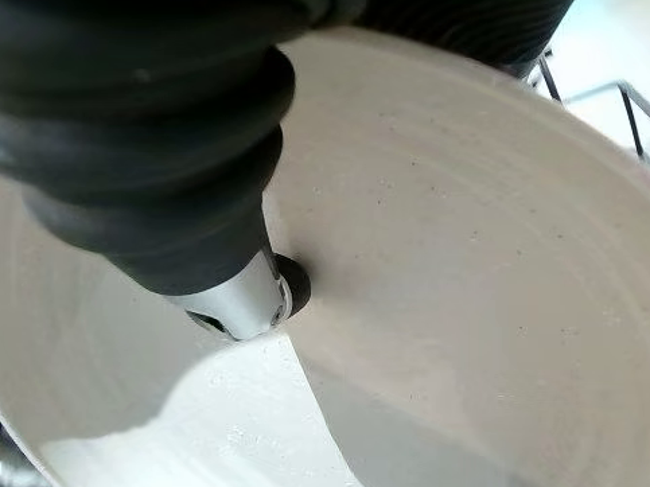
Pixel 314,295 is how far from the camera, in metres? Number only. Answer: 0.154
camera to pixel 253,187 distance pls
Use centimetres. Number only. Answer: 7.2
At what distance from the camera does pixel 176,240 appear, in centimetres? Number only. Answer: 6.9
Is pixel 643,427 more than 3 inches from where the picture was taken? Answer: Yes.
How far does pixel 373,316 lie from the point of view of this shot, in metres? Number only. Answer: 0.148
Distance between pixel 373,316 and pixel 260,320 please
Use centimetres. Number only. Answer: 5.2
